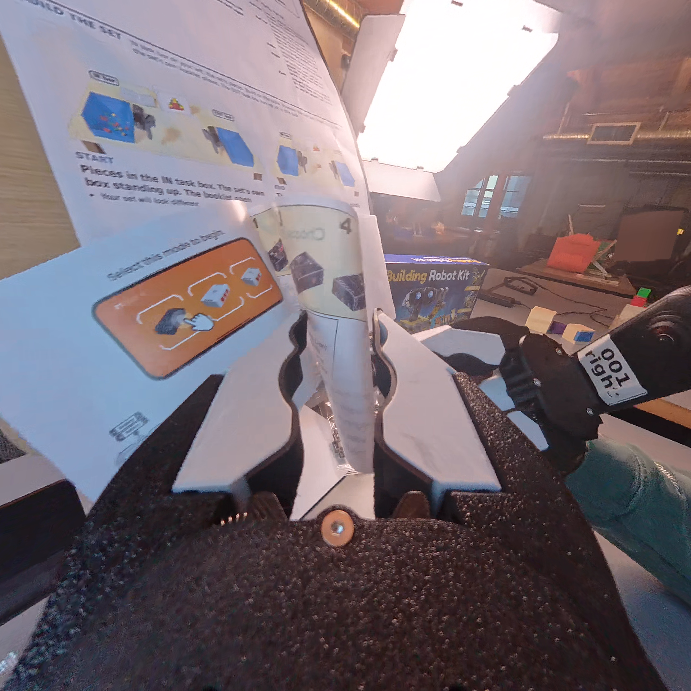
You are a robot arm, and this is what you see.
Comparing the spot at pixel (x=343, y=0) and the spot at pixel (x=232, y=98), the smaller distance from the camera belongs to the spot at pixel (x=232, y=98).
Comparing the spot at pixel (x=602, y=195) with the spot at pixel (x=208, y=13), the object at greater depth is the spot at pixel (x=602, y=195).
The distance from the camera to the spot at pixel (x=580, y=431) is 179 millimetres.
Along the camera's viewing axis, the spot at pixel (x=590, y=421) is 187 millimetres out.
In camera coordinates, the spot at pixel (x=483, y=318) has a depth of 204 millimetres.
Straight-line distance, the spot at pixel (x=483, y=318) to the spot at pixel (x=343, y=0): 4442 millimetres.
